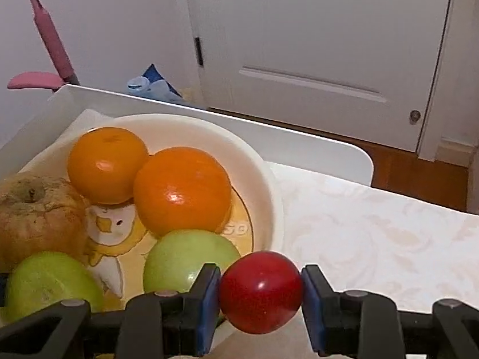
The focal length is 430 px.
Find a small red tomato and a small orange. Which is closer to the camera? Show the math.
Small red tomato: pixel (262, 287), depth ≈ 12.4 cm
Small orange: pixel (107, 158), depth ≈ 26.8 cm
Compare the depths: 12.4 < 26.8
Closer to the camera: small red tomato
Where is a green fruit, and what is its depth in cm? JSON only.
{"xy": [43, 280], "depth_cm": 17.6}
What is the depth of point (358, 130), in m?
1.390
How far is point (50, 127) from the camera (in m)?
0.338
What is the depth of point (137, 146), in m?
0.280
